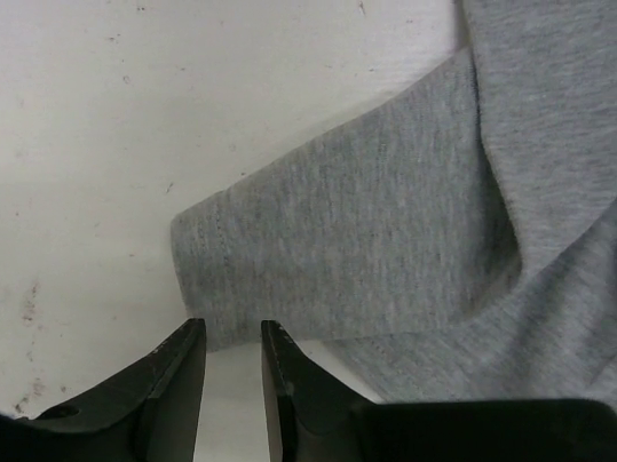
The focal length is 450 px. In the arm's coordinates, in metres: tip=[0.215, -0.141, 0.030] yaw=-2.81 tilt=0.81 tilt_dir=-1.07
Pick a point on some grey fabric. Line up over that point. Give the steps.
Grey fabric: at (437, 239)
Going straight down, the gripper lands at: (243, 319)
Gap right in the picture ~ 0.070 m
Gap up in the picture ~ 0.030 m
Picture right, in the arm's axes = (cos(yaw), sin(yaw)) = (cos(-2.81), sin(-2.81)) = (-0.946, -0.326)
Picture up, in the arm's axes = (-sin(yaw), cos(yaw)) = (0.326, -0.946)
Move = gap right * picture right + gap up * picture up = 0.070 * (-0.946, -0.326) + 0.030 * (0.326, -0.946) = (-0.056, -0.051) m
New position = tip + move = (0.215, -0.141) + (-0.056, -0.051) = (0.159, -0.192) m
Length of the move = sqrt((-0.056)**2 + (-0.051)**2) = 0.076 m
Lined up before moving (within 0.02 m)? 0.076 >= 0.02, so no
